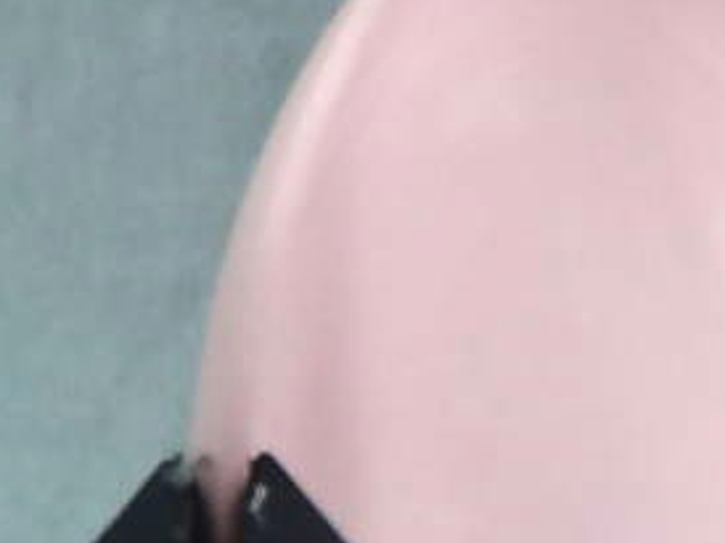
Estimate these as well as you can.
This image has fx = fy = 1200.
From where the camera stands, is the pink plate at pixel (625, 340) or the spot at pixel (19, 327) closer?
In the depth comparison of the pink plate at pixel (625, 340) and the spot at pixel (19, 327), the closer one is the pink plate at pixel (625, 340).
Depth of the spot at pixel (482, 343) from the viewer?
From the lens, the spot at pixel (482, 343) is about 17 cm away.
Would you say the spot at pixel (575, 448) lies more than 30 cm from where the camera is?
no
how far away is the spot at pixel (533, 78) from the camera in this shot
The depth of the spot at pixel (533, 78) is 18 cm.
